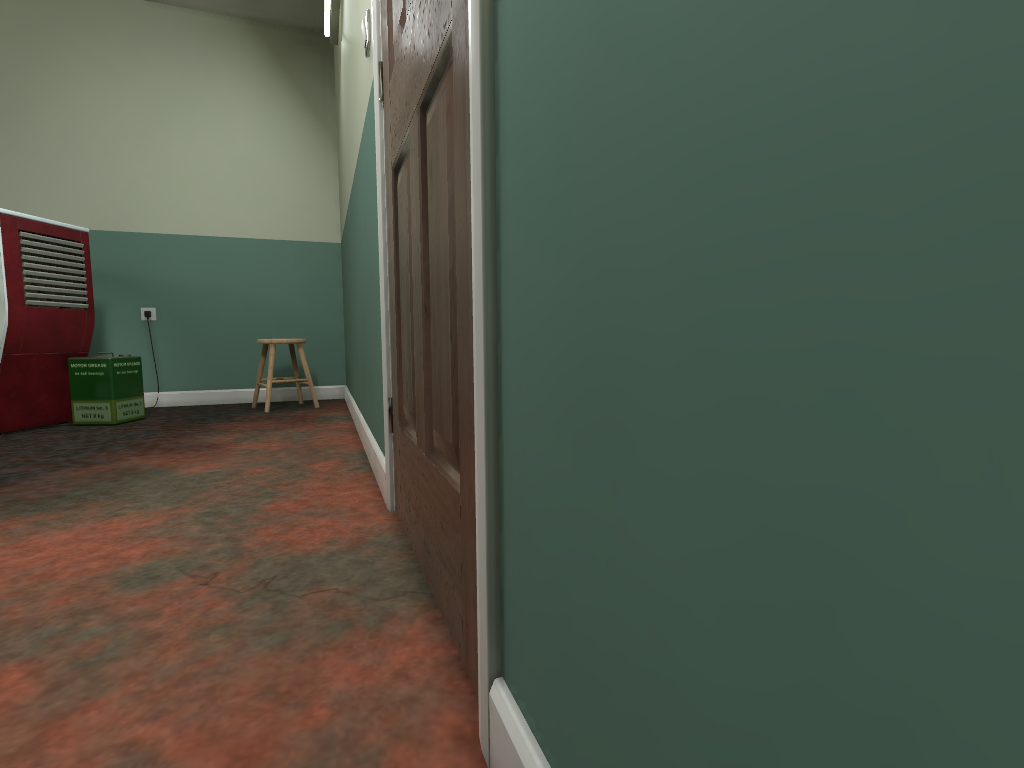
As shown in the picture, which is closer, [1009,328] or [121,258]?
[1009,328]

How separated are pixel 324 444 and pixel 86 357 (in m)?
1.555

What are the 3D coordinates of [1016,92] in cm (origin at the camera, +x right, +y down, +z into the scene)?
(12.1, -7.0, 12.3)

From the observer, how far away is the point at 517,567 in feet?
1.530

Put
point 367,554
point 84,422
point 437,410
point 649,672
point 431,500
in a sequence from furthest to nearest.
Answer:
1. point 84,422
2. point 367,554
3. point 431,500
4. point 437,410
5. point 649,672

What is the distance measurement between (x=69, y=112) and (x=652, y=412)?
440.6cm

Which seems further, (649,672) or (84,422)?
(84,422)

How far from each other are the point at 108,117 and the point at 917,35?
440.5 centimetres

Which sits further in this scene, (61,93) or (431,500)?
(61,93)

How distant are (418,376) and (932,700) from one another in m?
0.840

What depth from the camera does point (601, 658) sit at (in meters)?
0.326

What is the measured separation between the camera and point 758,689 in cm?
20.6

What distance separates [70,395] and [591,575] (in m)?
3.445

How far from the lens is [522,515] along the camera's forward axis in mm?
449

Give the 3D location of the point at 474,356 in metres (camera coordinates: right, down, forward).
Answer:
(-0.038, -0.028, 0.528)

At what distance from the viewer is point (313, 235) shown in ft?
12.247

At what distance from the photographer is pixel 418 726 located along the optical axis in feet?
1.933

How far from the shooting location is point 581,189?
327 mm

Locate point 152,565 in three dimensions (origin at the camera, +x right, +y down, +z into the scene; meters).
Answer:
(-0.709, 0.358, 1.018)

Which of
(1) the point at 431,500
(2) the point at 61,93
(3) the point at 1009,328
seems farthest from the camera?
(2) the point at 61,93

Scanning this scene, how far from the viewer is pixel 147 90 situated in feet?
10.915

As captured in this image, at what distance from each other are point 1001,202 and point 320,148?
421.0cm

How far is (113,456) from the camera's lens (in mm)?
1988
